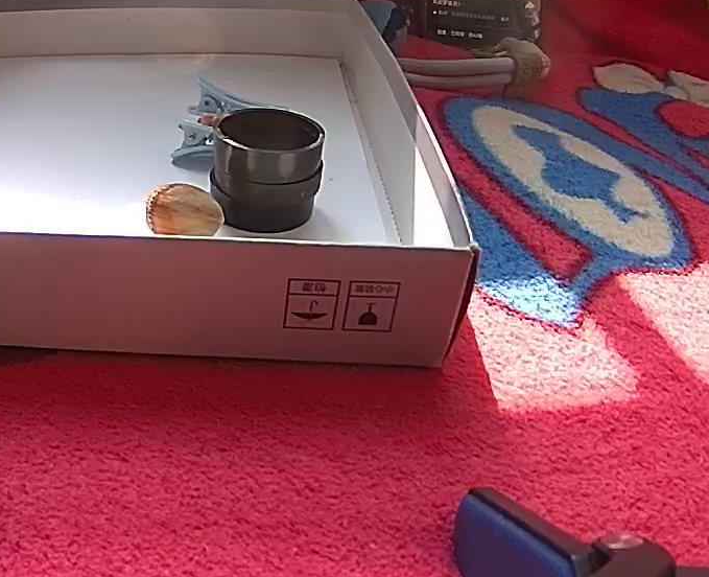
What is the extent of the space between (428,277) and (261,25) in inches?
8.83

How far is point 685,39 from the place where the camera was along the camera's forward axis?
446 mm

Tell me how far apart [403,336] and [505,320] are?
0.143ft

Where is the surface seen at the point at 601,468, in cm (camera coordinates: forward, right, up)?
(17.5, 6.0, -4.1)

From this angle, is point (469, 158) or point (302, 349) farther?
point (469, 158)

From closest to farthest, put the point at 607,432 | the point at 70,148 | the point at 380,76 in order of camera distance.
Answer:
the point at 607,432 → the point at 70,148 → the point at 380,76

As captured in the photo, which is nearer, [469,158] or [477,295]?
[477,295]

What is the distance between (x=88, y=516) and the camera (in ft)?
0.48

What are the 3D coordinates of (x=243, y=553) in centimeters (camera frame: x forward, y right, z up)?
(14.5, -2.1, -5.2)

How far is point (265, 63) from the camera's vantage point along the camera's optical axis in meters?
0.35

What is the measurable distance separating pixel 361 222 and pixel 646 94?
22.9 centimetres

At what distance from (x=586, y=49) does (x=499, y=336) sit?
0.31 m

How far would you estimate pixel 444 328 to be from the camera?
7.45 inches

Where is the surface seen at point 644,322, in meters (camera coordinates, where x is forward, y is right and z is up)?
(0.224, 0.088, -0.010)

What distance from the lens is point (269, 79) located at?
338 millimetres

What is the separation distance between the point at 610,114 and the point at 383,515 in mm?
273

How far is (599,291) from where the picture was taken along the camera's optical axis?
23.5cm

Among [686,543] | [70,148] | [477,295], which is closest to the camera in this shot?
[686,543]

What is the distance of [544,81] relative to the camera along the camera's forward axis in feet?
1.28

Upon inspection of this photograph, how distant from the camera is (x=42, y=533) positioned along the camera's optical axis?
140mm

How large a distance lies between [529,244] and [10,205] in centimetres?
16.9

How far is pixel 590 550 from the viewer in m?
0.10

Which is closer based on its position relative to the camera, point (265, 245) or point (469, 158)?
point (265, 245)
